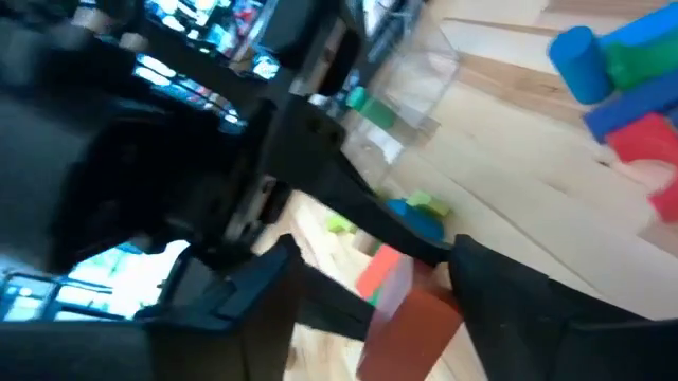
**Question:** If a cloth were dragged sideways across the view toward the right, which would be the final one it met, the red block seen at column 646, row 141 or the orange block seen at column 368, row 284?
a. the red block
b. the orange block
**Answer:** a. the red block

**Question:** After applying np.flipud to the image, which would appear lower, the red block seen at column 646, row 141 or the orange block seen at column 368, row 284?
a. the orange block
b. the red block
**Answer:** b. the red block

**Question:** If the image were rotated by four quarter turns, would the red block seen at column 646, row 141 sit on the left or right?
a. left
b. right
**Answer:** b. right

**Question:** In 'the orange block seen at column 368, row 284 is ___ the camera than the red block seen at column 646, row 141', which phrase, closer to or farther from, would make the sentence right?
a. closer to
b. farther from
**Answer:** b. farther from

